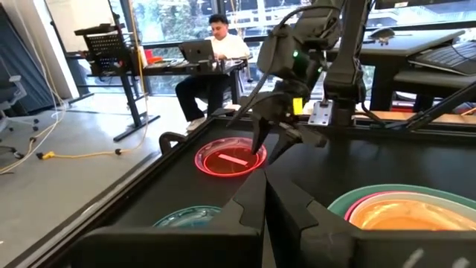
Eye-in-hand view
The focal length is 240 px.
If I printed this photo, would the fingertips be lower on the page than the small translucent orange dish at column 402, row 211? No
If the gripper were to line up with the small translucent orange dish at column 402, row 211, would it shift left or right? Right
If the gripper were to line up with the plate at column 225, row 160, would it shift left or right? Left
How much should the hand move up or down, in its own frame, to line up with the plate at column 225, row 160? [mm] Down 178 mm
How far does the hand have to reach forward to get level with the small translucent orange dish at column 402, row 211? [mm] About 166 mm
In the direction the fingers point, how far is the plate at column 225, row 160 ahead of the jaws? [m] About 0.390 m
